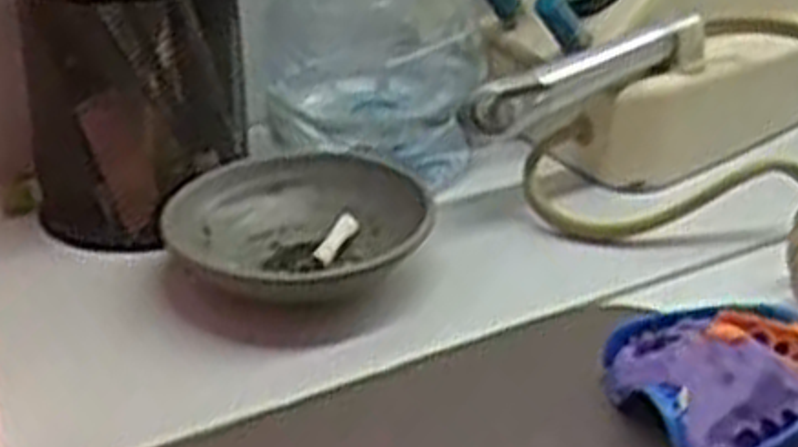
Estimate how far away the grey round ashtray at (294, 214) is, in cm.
49.1
